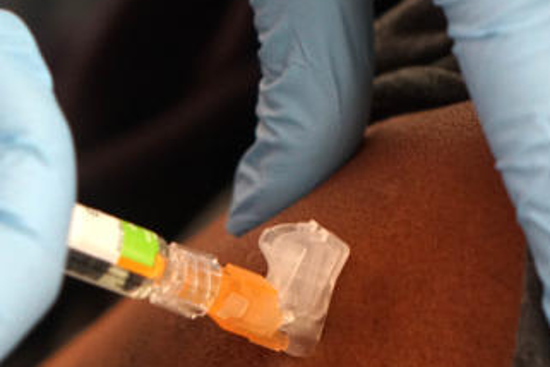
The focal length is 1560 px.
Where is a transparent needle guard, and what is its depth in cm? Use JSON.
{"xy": [304, 278], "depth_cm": 26.9}
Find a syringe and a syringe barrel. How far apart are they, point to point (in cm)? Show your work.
Syringe: pixel (184, 268), depth ~ 26.5 cm
Syringe barrel: pixel (141, 263), depth ~ 25.6 cm
Gap in the image plane ~ 0.7 cm
Depth gap = 26.5 - 25.6 = 0.9 cm
Distance = sqrt(gap in the image plane**2 + depth gap**2) = sqrt(0.7**2 + 0.9**2) = 1.1 cm
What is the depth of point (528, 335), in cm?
25.0
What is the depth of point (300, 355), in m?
0.272
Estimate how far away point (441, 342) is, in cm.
26.1
